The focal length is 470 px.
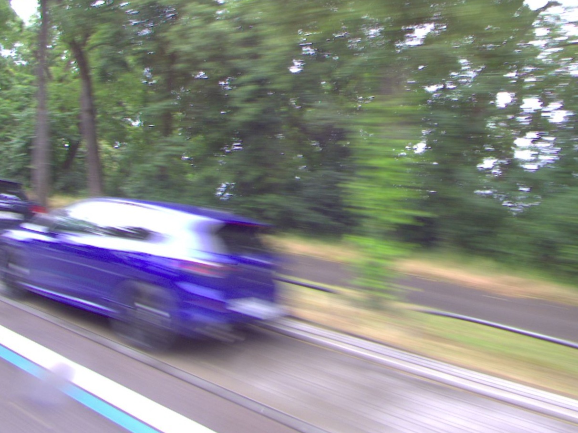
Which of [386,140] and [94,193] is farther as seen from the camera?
[94,193]

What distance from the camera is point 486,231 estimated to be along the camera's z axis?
565 inches

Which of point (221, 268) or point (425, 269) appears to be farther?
point (425, 269)

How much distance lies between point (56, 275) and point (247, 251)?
2.40m

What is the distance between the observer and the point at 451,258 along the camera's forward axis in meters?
12.3

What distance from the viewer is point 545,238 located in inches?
436

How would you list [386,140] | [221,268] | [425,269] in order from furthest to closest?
[425,269], [386,140], [221,268]

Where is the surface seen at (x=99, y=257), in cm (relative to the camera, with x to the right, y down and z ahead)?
(-202, 43, 527)

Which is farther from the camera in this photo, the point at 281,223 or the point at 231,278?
the point at 281,223

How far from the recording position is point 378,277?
6898 millimetres

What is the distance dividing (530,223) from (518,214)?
268 centimetres

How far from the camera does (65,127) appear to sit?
26.7 metres

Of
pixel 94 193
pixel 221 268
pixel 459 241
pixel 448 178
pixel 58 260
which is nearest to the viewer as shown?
pixel 221 268

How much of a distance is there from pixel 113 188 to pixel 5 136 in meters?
6.82

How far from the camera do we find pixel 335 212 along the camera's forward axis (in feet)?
56.8

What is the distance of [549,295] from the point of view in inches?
383

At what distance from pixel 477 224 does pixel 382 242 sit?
944 centimetres

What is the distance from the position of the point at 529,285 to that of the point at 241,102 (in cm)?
976

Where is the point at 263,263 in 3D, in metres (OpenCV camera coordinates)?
(-0.26, 0.50, 5.17)

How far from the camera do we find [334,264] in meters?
12.4

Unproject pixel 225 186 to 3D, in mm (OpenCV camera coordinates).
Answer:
(-2038, -963, 15665)

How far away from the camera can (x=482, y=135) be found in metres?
13.4

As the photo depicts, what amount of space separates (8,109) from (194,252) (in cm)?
2778
